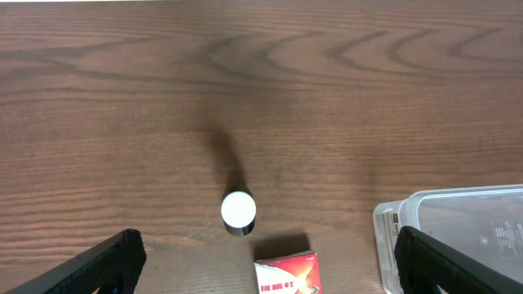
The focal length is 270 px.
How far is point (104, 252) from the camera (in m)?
0.07
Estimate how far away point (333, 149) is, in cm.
36.0
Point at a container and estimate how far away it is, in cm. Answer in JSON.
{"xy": [469, 216], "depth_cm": 35.4}
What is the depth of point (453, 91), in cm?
40.1
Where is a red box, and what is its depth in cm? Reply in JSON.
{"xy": [288, 274], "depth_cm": 28.4}
